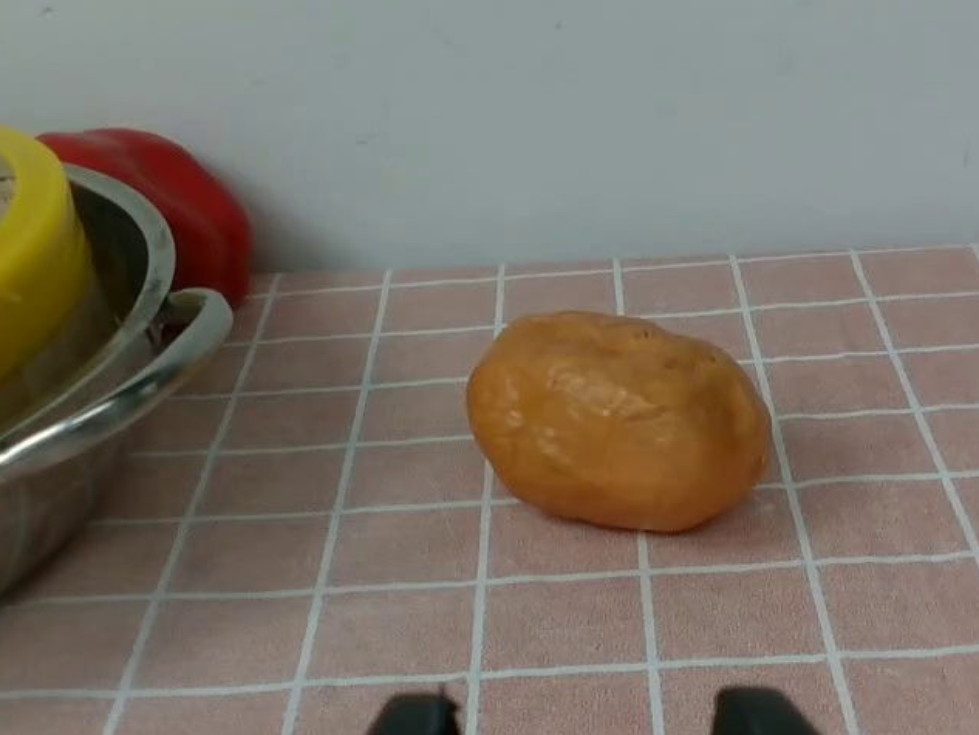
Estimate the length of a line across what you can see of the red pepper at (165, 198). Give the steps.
Physical size ≈ 8.1 cm
Edge pixels: (100, 128), (248, 286)
Apparent size = √((248 - 100)² + (286 - 128)²) = 216 px
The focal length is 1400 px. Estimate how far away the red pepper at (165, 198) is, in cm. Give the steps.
Depth = focal length × physical size / apparent size = 1400 × 8.1 / 216 = 52.5 cm
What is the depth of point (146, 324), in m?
0.40
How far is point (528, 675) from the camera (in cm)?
37.0
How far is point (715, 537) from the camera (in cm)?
41.2
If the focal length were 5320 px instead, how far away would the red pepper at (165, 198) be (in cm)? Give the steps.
Depth = focal length × physical size / apparent size = 5320 × 8.1 / 216 = 199.5 cm
